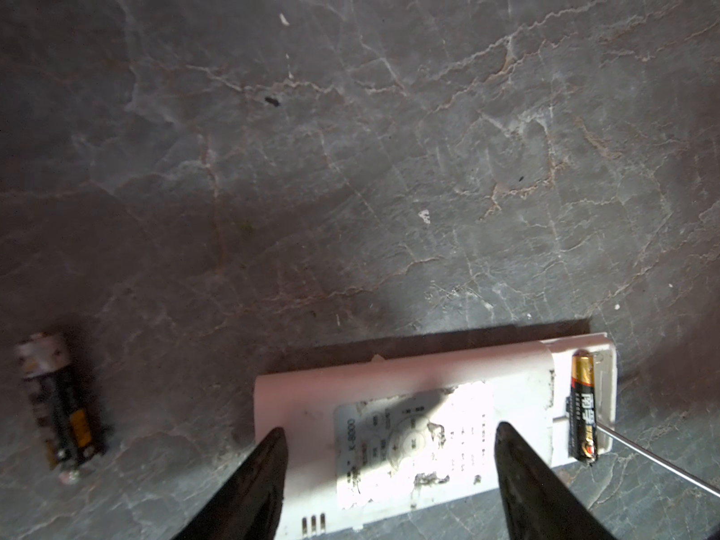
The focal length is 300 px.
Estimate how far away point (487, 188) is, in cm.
12.9
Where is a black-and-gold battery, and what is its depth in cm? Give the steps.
Position in the image: (582, 400)
Edges: (583, 350), (583, 461)
Apparent span = 461 − 350 = 111 px
Real span ≈ 4.7 cm
Distance from the camera = focal length × real span ÷ apparent span = 300 × 4.7 ÷ 111 = 12.7 cm
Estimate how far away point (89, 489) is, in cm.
9.9
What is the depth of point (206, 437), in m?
0.11
